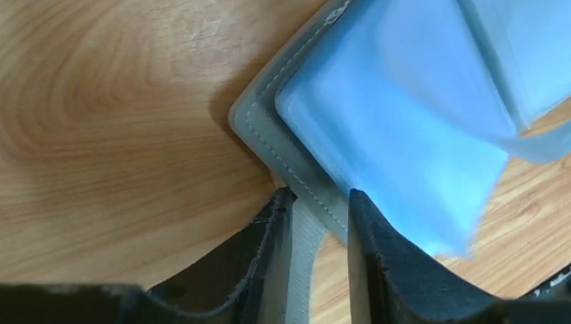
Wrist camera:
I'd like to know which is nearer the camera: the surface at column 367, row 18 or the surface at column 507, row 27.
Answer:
surface at column 367, row 18
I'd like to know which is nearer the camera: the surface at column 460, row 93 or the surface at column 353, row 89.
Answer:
surface at column 353, row 89
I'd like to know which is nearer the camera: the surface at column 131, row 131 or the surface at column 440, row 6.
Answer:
surface at column 131, row 131
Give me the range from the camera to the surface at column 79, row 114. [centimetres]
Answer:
11.9
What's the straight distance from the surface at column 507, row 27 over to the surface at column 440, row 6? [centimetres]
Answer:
3.2
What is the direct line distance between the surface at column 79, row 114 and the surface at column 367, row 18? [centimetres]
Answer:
8.1
